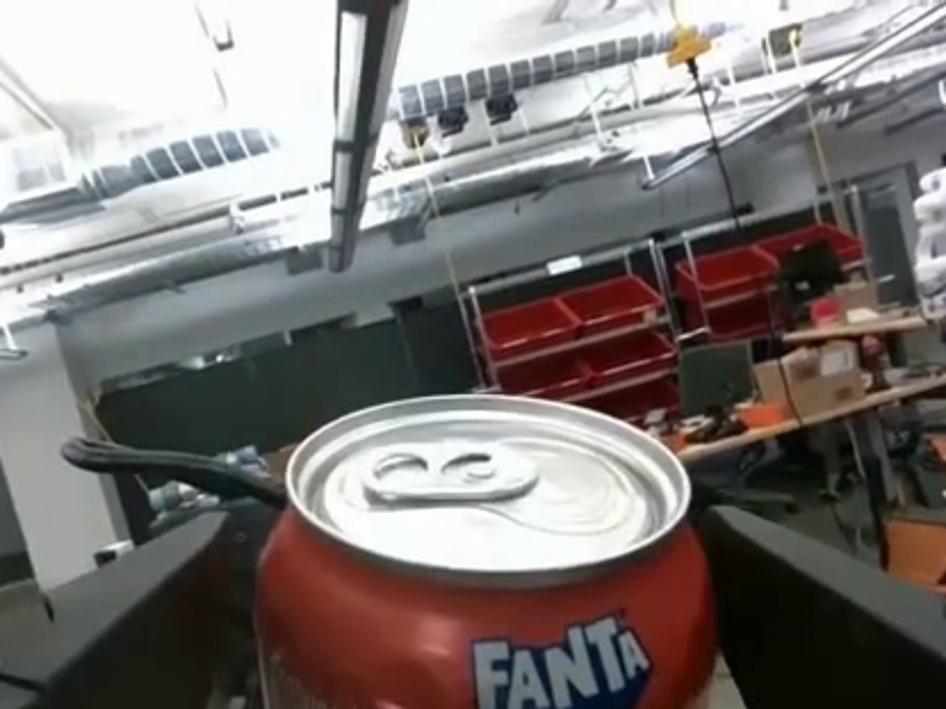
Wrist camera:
What's the distance between the gripper's fingertips and the red can?
a: 2.6 centimeters b: 1.2 centimeters
=> a
